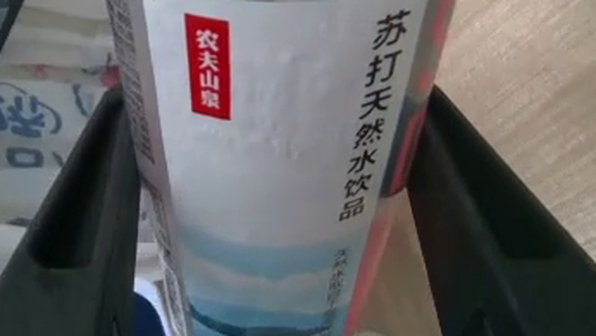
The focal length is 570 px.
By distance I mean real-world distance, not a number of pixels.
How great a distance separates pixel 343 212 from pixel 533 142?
282mm

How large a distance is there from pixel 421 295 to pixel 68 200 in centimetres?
32.9

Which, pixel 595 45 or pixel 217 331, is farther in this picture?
pixel 595 45

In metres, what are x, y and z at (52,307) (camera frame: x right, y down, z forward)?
(-0.031, 0.018, 0.069)

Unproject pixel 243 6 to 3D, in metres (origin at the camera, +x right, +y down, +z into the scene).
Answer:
(-0.007, -0.019, 0.066)

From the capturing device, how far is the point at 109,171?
0.092m

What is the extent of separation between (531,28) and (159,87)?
32.8 centimetres

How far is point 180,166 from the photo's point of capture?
0.091 meters

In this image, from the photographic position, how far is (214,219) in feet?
0.321

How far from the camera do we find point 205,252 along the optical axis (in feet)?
0.349

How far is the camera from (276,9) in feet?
0.219

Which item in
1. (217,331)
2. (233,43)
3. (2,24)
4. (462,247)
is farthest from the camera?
(2,24)

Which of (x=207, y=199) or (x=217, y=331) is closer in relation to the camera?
(x=207, y=199)

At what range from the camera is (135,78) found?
84 mm

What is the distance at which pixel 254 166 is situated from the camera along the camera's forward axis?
0.087 m

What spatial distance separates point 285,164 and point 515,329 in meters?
0.037

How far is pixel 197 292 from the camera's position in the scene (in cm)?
11.8

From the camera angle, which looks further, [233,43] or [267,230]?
[267,230]

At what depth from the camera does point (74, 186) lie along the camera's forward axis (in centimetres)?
8.7

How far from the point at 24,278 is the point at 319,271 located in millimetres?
57

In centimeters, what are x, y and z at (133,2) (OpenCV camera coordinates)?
(-2.2, -2.2, 7.2)

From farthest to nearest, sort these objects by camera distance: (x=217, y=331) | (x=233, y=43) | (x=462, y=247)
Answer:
(x=217, y=331), (x=462, y=247), (x=233, y=43)
